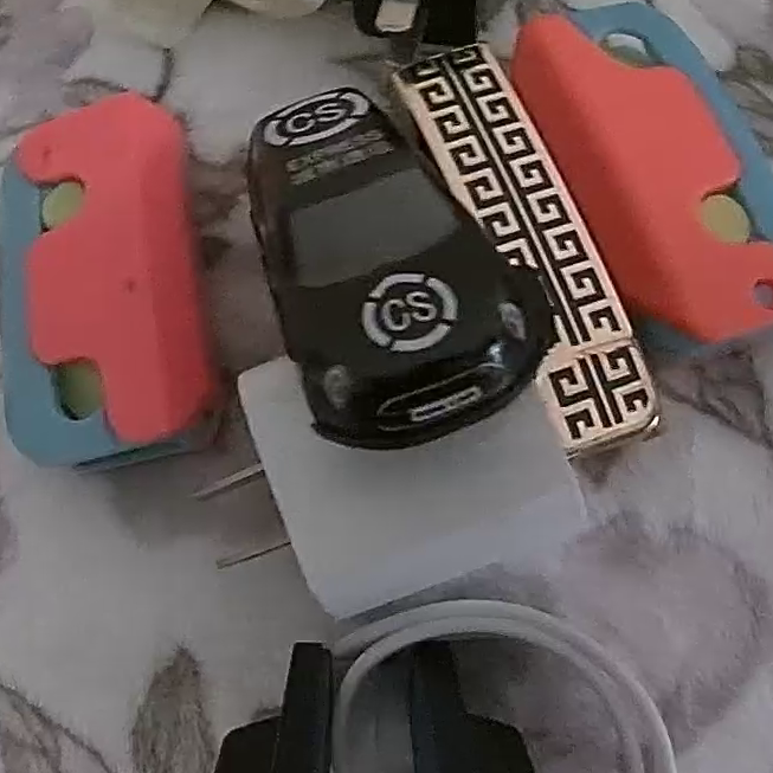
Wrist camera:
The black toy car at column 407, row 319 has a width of 2.9 cm.
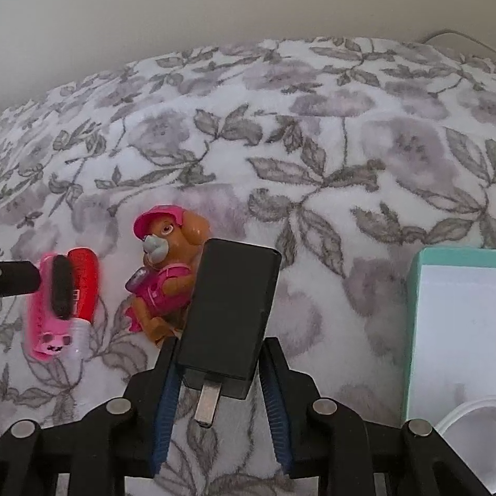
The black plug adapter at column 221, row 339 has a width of 2.5 cm.
